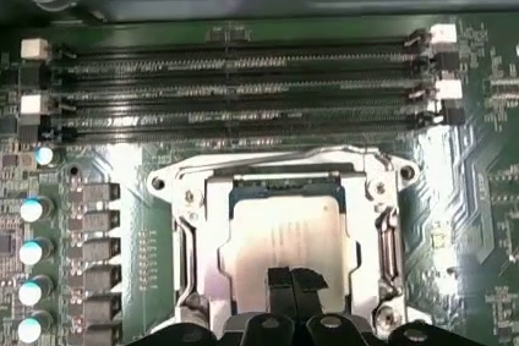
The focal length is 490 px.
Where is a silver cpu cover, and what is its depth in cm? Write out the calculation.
Position in the image: (289, 229)
Opposite edges: (174, 251), (401, 239)
Span in the image = sqrt((401 - 174)^2 + (251 - 239)^2) = 227 px
Actual span: about 8.3 cm
Distance = focal length * actual span / span in the image = 490 * 8.3 / 227 = 17.9 cm
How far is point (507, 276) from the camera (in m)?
0.182
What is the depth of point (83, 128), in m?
0.182
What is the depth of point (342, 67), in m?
0.188
